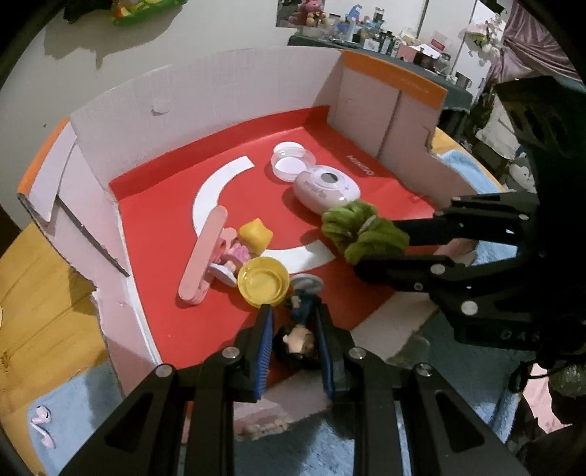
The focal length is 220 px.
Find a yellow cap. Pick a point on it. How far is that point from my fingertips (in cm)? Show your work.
Where the fingertips would meet: pixel (293, 312), depth ≈ 13.1 cm
Yellow cap: pixel (263, 280), depth ≈ 13.1 cm
Forward = object depth - fingertip depth = 13.1 - 13.1 = 0.0 cm
Right of the fingertips ≈ -1.8 cm
Down from the fingertips ≈ -1.9 cm
Total distance = √(forward² + right² + down²) = √(0.0² + (-1.8)² + (-1.9)²) = 2.6 cm
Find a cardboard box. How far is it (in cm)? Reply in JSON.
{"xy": [108, 175], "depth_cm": 14.0}
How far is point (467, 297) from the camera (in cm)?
7.1
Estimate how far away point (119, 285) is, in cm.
11.9
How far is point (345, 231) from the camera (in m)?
0.14
